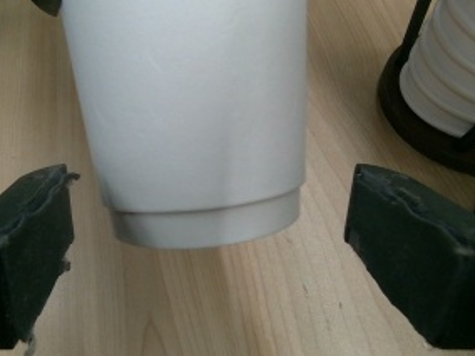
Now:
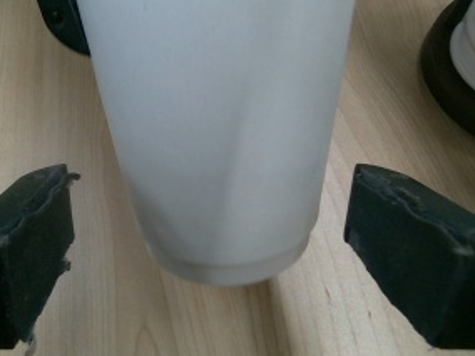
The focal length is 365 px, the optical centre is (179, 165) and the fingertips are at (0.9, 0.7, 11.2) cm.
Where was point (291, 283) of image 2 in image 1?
[274, 280]
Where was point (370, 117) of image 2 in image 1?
[337, 141]
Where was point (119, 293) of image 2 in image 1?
[127, 294]
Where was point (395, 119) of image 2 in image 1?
[358, 142]
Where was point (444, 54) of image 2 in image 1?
[395, 88]
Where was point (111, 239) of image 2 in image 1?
[119, 249]
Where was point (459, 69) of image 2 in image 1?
[406, 100]
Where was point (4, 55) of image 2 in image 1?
[22, 93]
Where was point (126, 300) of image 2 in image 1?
[133, 300]
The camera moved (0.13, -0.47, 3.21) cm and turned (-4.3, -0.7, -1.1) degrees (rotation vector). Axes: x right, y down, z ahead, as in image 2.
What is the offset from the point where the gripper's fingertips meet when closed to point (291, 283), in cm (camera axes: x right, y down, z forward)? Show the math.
Same point in image 1: (274, 280)
Lens distortion: small
With the camera's turn undone = (274, 280) rotated by (4.3, 0.7, 1.1) degrees = (275, 253)
Shift in y = 253 - 283 = -30 px
Pixels from centre = 253 - 165 = 88 px
Depth = (focal length × move down - pixels from centre × move ahead) / shift = (365 × (-0.47) - 88 × 3.21) / (-30) = (-171.55 - 282.48) / (-30) = -454.03 / (-30) = 15.1 cm
Right of the camera = (x - centre x) × depth / focal length = (291 - 179) × 15.1 / 365 = 4.6 cm
Down from the camera = (y - centre y) × depth / focal length = (283 - 165) × 15.1 / 365 = 4.9 cm
From the fingertips = (right, down, depth) - fingertips = (4.6, 4.9, 15.1) - (0.9, 0.7, 11.2) = (3.7, 4.2, 3.9) cm
Is that point where the fingertips would close? no
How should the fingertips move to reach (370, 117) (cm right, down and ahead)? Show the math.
Same point in image 1: (337, 141)
Lens distortion: small
With the camera's turn undone = (337, 141) rotated by (4.3, 0.7, 1.1) degrees = (344, 116)
Shift in x = 344 - 370 = -26 px
Pixels from centre = 344 - 179 = 165 px
Depth = (focal length × move right - pixels from centre × move ahead) / shift = (365 × 0.13 - 165 × 3.21) / (-26) = (47.45 - 529.65) / (-26) = -482.2 / (-26) = 18.5 cm
Right of the camera = (x - centre x) × depth / focal length = (370 - 179) × 18.5 / 365 = 9.7 cm
Down from the camera = (y - centre y) × depth / focal length = (117 - 165) × 18.5 / 365 = -2.4 cm
From the fingertips = (right, down, depth) - fingertips = (9.7, -2.4, 18.5) - (0.9, 0.7, 11.2) = (8.8, -3.1, 7.3) cm
Is that point where the fingertips would close? no
